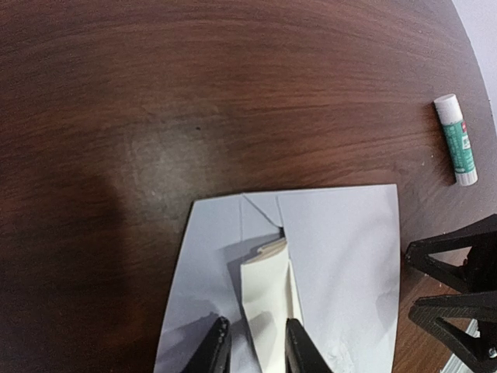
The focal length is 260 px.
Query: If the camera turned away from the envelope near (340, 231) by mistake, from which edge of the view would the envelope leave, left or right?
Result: right
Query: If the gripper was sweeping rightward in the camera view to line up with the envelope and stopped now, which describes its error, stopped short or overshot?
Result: stopped short
